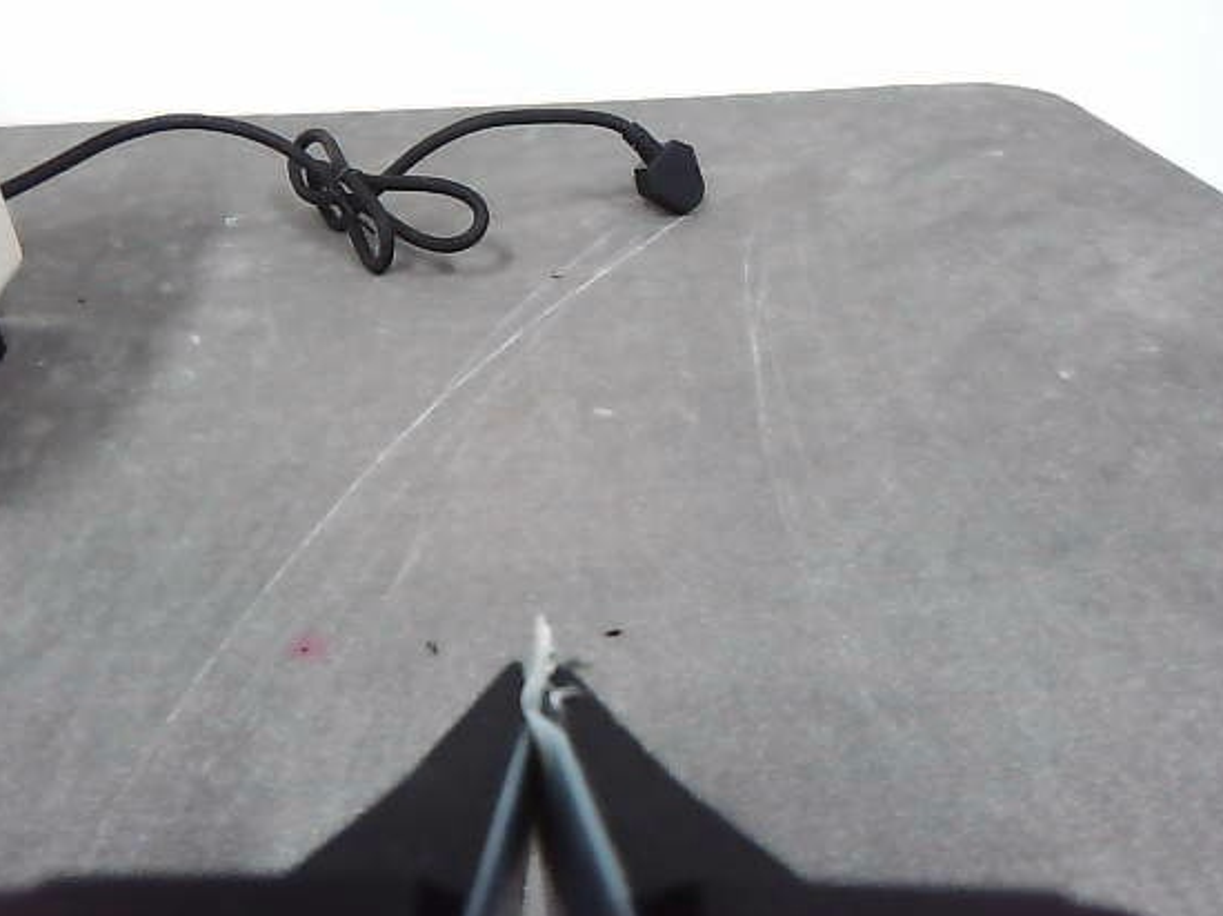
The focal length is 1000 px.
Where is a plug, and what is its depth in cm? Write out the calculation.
Pixel: (672, 183)
Endpoints: (651, 156), (698, 203)
Size in the image = sqrt((698 - 651)**2 + (203 - 156)**2) = 66 px
True size ~ 3.5 cm
Distance = focal length * true size / size in the image = 1000 * 3.5 / 66 = 53.0 cm
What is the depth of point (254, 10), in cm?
66.0
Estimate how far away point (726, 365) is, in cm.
41.1
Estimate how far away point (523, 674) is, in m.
0.124
